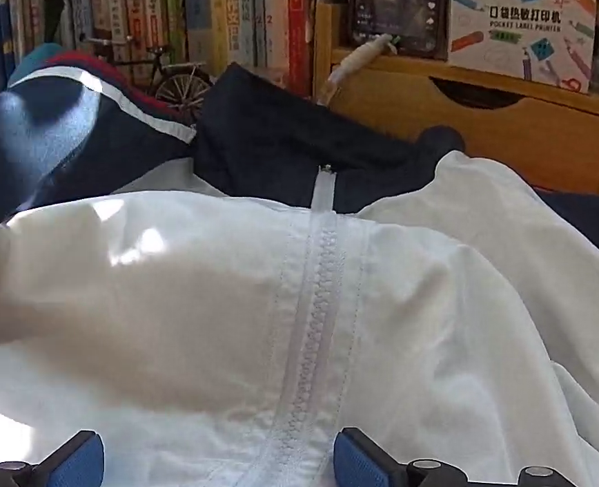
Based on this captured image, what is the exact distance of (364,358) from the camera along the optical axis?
0.480 ft

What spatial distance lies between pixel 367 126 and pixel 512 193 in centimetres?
16.8

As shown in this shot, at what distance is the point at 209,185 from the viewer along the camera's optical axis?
33.0 centimetres

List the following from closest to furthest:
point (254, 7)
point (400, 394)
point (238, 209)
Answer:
1. point (400, 394)
2. point (238, 209)
3. point (254, 7)

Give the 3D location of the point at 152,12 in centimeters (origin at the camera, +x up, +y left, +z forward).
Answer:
(22.3, 13.0, 44.4)

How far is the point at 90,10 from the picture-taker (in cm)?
44.9

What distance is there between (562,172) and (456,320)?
0.917ft

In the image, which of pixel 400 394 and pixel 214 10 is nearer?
pixel 400 394

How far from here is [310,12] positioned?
392 mm

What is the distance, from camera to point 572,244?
196 millimetres

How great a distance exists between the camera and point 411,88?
388mm

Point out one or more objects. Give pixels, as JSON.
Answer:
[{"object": "white jacket", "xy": [210, 312]}]

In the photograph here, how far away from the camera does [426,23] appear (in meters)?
0.396

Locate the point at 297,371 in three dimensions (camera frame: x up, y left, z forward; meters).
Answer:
(-0.035, 0.000, 0.141)

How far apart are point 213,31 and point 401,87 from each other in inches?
7.45

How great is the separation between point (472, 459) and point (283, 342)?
2.44 inches

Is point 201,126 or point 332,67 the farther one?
point 332,67

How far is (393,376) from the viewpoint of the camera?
14.6cm
